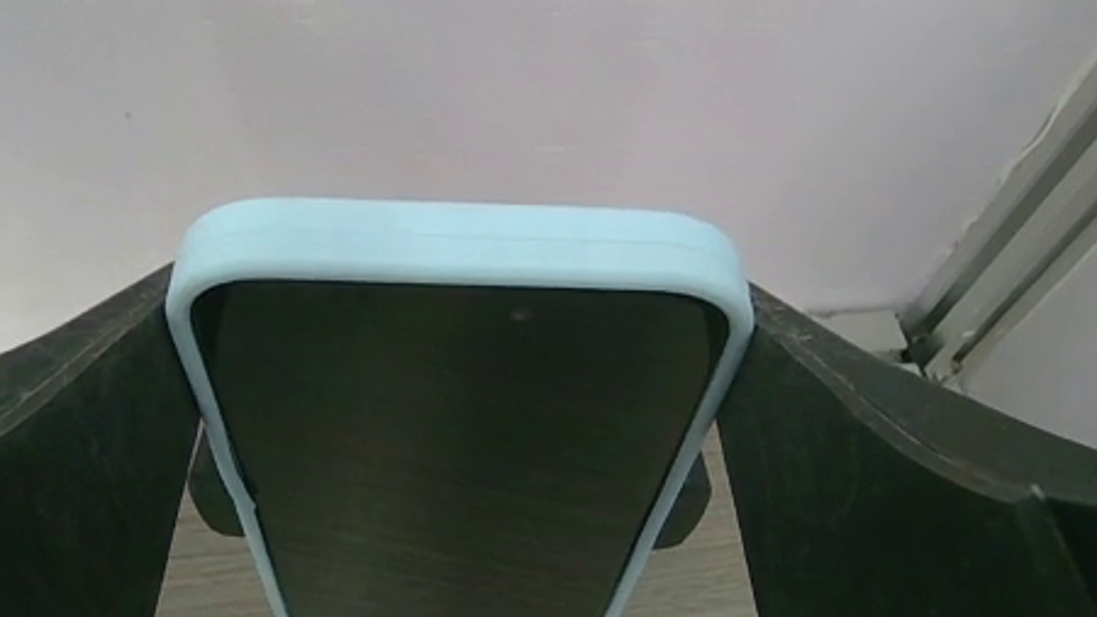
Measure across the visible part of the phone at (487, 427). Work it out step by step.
True span ≈ 7.2 cm
Opposite edges: (207, 418), (704, 434)
Apparent span = √((704 − 207)² + (434 − 418)²) = 497 px
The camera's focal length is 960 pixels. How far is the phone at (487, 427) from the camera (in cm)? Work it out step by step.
Distance = focal length × true span ÷ apparent span = 960 × 7.2 ÷ 497 = 13.9 cm
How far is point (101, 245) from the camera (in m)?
0.361
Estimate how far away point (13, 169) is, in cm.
32.4
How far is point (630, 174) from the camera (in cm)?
36.7
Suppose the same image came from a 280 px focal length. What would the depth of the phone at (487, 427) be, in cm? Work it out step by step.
Distance = focal length × true span ÷ apparent span = 280 × 7.2 ÷ 497 = 4.1 cm
